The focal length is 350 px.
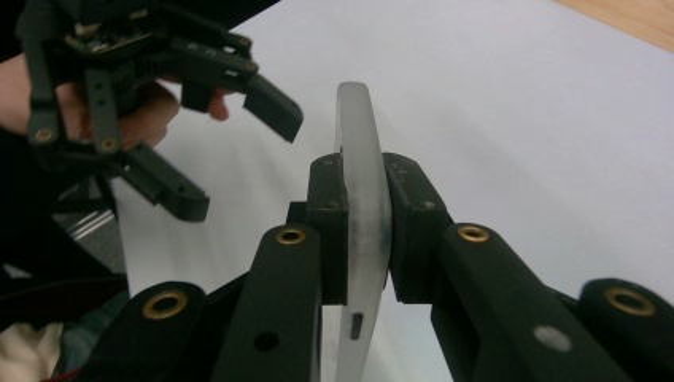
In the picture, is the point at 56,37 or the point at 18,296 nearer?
the point at 56,37

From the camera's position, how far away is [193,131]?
0.396m

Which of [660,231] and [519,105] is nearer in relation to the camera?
[660,231]

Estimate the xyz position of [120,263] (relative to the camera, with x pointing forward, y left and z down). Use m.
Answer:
(1.120, 0.706, 0.237)

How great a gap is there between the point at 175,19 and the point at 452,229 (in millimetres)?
202

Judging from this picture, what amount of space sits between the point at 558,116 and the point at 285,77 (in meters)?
0.280

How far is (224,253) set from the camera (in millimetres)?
301

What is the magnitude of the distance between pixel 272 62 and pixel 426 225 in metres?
0.395

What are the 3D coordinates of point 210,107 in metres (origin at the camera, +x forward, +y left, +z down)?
(0.223, 0.081, -0.054)

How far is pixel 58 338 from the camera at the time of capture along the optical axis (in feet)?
1.030

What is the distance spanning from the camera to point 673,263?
0.209m

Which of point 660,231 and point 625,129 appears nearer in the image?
point 660,231

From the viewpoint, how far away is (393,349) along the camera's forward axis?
22.7cm

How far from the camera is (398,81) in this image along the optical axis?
350 mm

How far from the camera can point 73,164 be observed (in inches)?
5.77

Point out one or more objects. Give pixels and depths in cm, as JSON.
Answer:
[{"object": "case", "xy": [361, 191], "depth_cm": 9.3}]

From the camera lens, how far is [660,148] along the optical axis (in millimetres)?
246

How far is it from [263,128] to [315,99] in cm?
6.4
